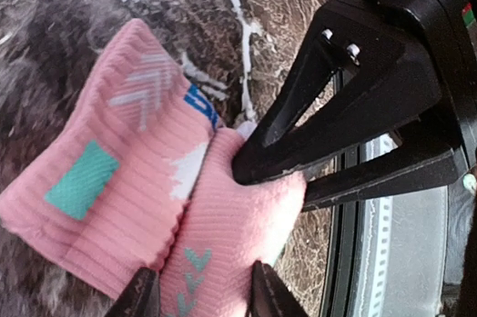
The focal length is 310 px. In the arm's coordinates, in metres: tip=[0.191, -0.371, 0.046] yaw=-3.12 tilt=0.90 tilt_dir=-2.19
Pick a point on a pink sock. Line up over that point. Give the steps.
Pink sock: pixel (236, 225)
Spot straight below the gripper: (204, 276)
Error right in the image ≈ 0.008 m
Error up in the image ≈ 0.016 m
Image right, in the arm's axes = (cos(yaw), sin(yaw)) = (cos(-3.12), sin(-3.12)) = (-1.000, -0.022)
Image up, in the arm's axes = (-sin(yaw), cos(yaw)) = (0.022, -1.000)
Move = error right * image right + error up * image up = 0.008 * (-1.000, -0.022) + 0.016 * (0.022, -1.000) = (-0.008, -0.016) m
Goal = tip + move = (0.191, -0.371) + (-0.008, -0.016) = (0.183, -0.387) m
Length of the move = sqrt((-0.008)^2 + (-0.016)^2) = 0.018 m
Lined up already (within 0.02 m)? 0.018 < 0.02, so yes
